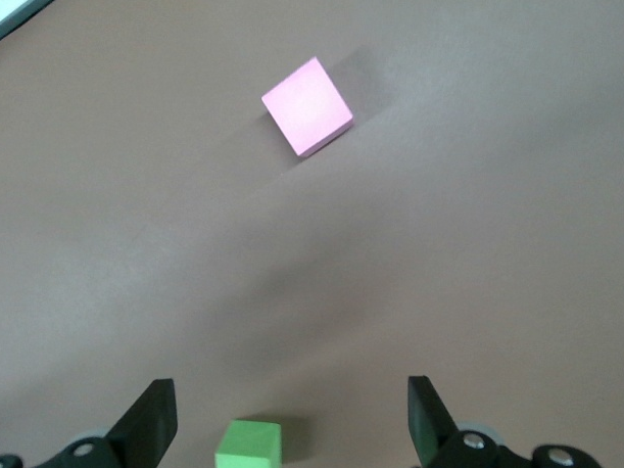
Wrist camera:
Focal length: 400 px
Looking at this photo, what's the depth of the spot at pixel (615, 333)? [metres] A rough figure will do. 0.40 m
At what distance from the camera does the spot at pixel (301, 434) appear? [metres] A rough figure will do. 0.47 m
Next, the distance between the spot at pixel (545, 226) and the spot at pixel (615, 333). [metres] A rough figure will do. 0.14 m
Distance of the spot at pixel (545, 226) from the lens? [metres] A rough figure will do. 0.39 m
How far apart, point to point, are the spot at pixel (265, 239) and the spot at pixel (398, 212)? [metres] A rough figure will do. 0.14 m
Looking at this photo, what's the depth of the spot at pixel (220, 100)? [metres] A rough figure will do. 0.41 m
How far is the spot at pixel (301, 434) located from the spot at pixel (220, 100)? [metres] A rough figure will do. 0.39 m
How far away does the spot at pixel (265, 239) sit from the point where this was shot? [metres] A rough figure will do. 0.43 m
